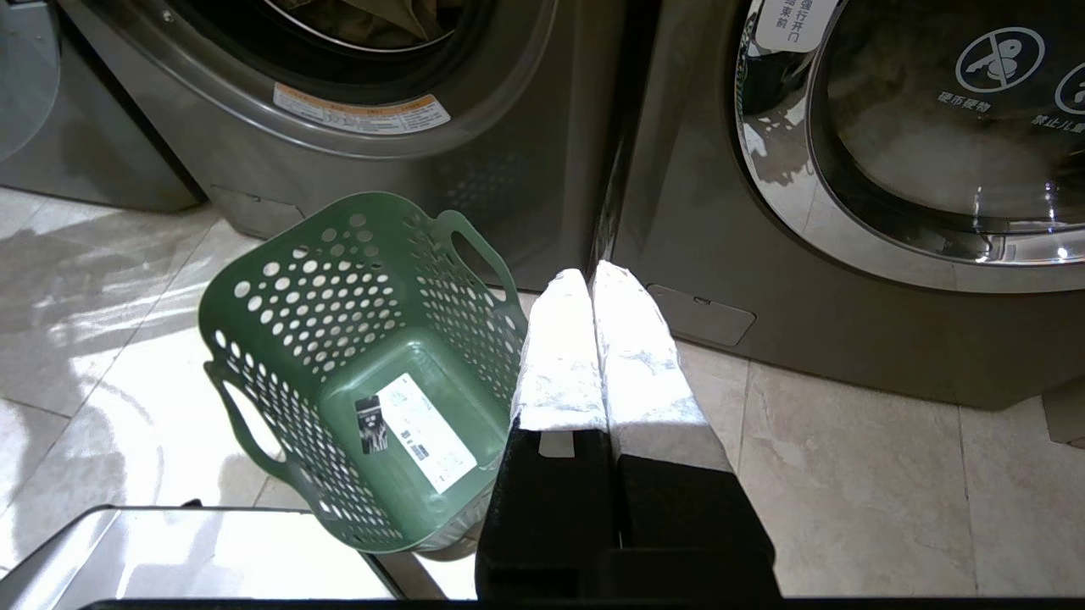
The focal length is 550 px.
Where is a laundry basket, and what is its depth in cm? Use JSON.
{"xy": [357, 373], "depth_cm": 88.8}
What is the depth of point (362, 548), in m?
0.52
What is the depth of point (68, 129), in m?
0.86
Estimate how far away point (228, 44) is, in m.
0.69
